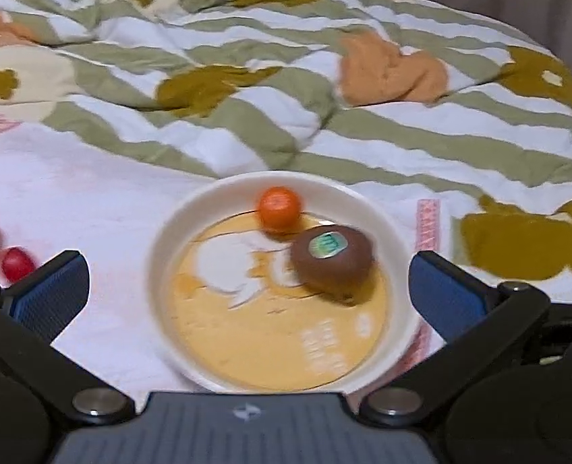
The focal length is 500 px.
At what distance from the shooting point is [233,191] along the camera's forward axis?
1.331ft

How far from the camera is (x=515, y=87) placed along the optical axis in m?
0.912

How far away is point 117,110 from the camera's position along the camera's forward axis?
0.802 metres

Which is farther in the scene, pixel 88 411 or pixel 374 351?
pixel 374 351

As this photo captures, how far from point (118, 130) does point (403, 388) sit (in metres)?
0.785

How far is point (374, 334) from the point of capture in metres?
0.353

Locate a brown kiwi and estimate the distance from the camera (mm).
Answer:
(331, 254), 348 mm

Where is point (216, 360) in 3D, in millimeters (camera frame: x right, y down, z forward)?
(-45, 88, 332)

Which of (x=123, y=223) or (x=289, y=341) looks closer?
(x=289, y=341)

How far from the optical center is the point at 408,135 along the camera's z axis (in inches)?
32.12

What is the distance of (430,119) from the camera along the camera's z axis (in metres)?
0.842

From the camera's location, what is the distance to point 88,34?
946 millimetres

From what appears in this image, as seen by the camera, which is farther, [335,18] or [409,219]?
[335,18]

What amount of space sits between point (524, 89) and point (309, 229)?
29.99 inches

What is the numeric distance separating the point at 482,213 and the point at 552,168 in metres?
0.240

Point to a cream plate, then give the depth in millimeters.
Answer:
(170,241), 375 millimeters

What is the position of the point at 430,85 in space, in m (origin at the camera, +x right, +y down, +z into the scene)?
(0.272, -0.263, 0.878)

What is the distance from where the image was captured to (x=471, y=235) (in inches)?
22.78
